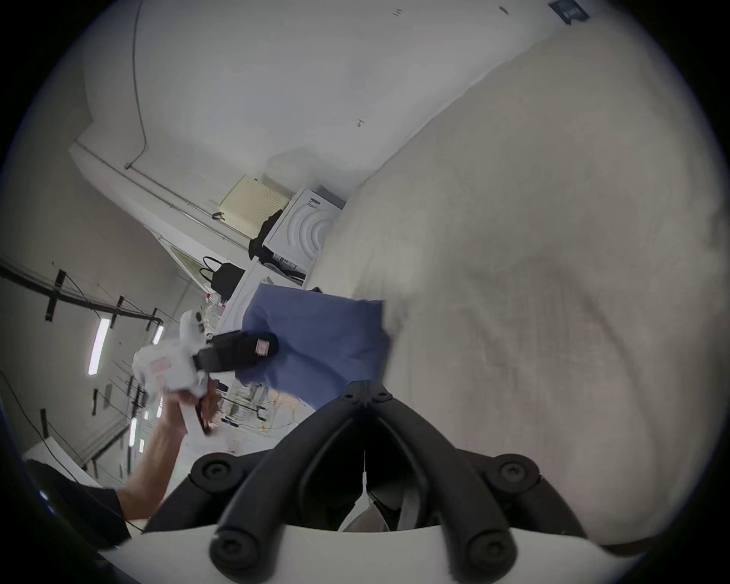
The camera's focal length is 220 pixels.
farther from lens, pixel (460, 262) or pixel (464, 434) ... Pixel (460, 262)
pixel (286, 249) depth ... 123.7 cm
depth at pixel (474, 375) ... 16.6 cm
